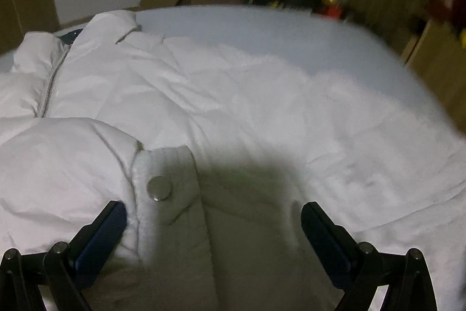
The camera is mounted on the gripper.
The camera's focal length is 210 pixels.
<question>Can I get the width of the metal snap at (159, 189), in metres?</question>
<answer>0.015 metres</answer>
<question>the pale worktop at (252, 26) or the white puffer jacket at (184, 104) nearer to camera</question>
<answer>the white puffer jacket</answer>
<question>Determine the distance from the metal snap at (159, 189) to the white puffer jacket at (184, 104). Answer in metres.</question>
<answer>0.076 metres</answer>
